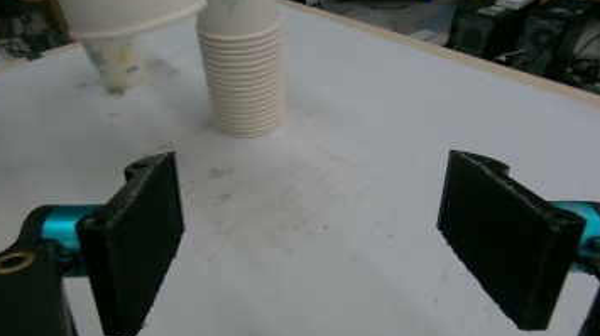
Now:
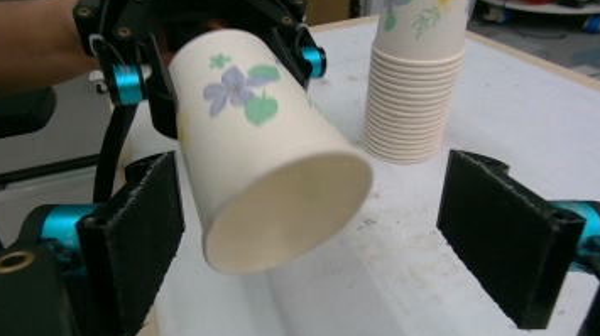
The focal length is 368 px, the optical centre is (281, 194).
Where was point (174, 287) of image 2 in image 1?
hidden
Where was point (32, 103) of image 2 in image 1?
out of view
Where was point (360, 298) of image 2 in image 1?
[220, 269]
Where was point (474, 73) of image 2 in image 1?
[314, 44]
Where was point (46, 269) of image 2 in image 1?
on the gripper
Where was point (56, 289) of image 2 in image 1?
on the gripper
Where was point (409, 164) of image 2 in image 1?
[260, 136]
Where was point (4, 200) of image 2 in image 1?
out of view
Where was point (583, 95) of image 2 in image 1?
[402, 52]
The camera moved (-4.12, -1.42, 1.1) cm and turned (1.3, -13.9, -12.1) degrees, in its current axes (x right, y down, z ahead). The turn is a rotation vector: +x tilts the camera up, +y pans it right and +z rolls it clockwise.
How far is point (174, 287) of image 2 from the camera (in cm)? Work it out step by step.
In image 1: hidden, so can't triangulate
Depth ≈ 24.5 cm
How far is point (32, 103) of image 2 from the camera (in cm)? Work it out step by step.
In image 1: out of view, so can't triangulate
Depth ≈ 37.3 cm
